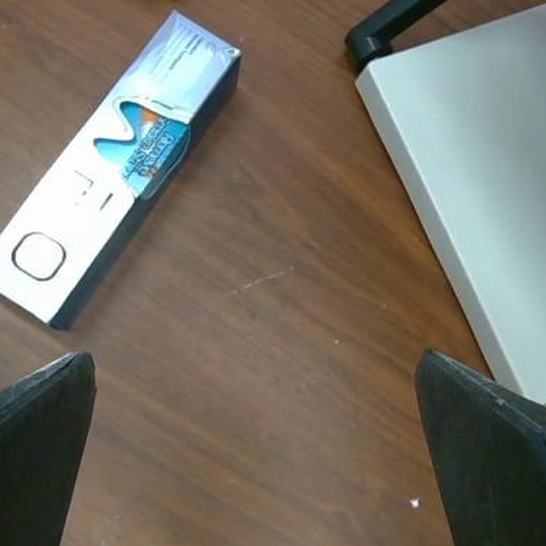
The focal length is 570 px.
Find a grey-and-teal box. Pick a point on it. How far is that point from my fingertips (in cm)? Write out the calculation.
Where the fingertips would meet: at (253, 365), depth: about 14.9 cm
Grey-and-teal box: at (113, 166), depth: about 30.3 cm
Forward = object depth - fingertip depth = 30.3 - 14.9 = 15.4 cm
Right of the fingertips: about -7.7 cm
Down from the fingertips: about -8.8 cm
Straight-line distance = sqrt(forward^2 + right^2 + down^2) = sqrt(15.4^2 + (-7.7)^2 + (-8.8)^2) = 19.3 cm
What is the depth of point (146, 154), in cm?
30.8
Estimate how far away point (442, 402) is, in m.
0.13
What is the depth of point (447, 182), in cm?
33.9
